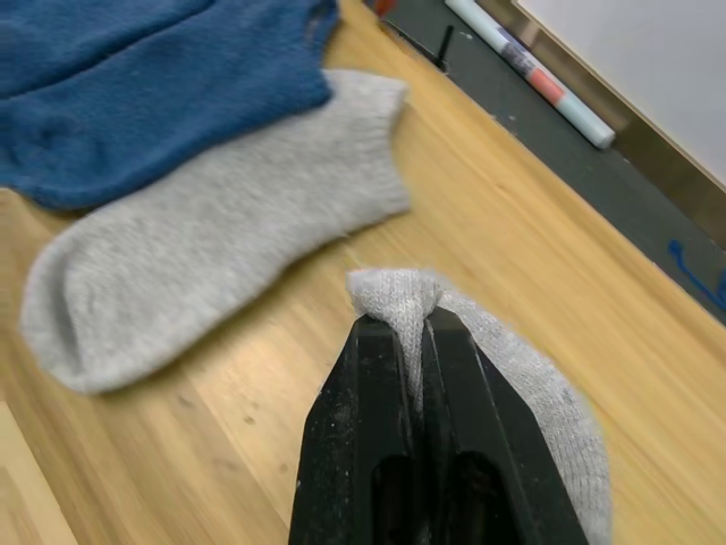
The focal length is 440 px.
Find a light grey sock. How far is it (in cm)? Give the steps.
Location: (150, 271)
Edges: (31, 347), (389, 132)
Size in pixels = √((389 - 31)² + (347 - 132)²) = 418 px
True size ≈ 18.4 cm
Depth = focal length × true size / size in pixels = 440 × 18.4 / 418 = 19.4 cm
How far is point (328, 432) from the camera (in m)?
0.06
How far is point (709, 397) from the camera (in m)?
0.18
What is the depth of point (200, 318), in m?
0.18
